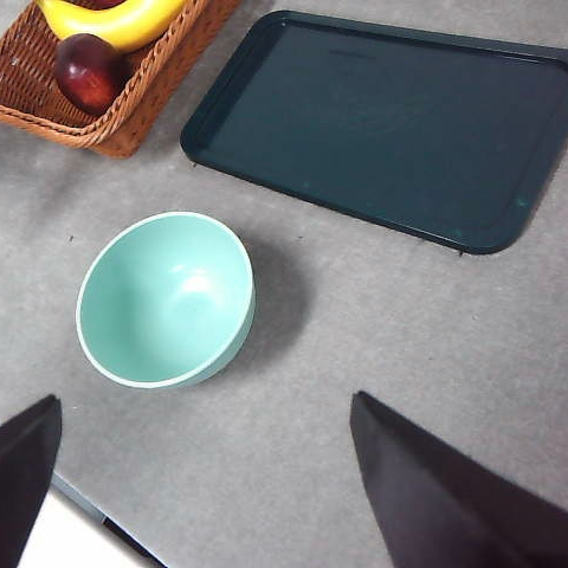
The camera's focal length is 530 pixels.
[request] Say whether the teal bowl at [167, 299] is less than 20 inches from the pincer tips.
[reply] Yes.
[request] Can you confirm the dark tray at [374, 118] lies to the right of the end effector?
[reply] Yes.
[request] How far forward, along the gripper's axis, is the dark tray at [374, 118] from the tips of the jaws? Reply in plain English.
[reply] Ignoring sideways offset, the dark tray at [374, 118] is ahead of the fingertips along the gripper's pointing direction by 30.7 centimetres.
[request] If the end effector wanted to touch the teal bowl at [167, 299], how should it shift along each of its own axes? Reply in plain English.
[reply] The TCP reaches the teal bowl at [167, 299] after a tool-frame translation of 2.8 centimetres left, 7.9 centimetres down and 24.9 centimetres forward.
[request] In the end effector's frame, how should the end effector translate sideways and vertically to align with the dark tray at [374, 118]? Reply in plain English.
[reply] The in-plane displacement from the gripper axis to the dark tray at [374, 118] amounts to 12.4 centimetres right and 4.2 centimetres up.
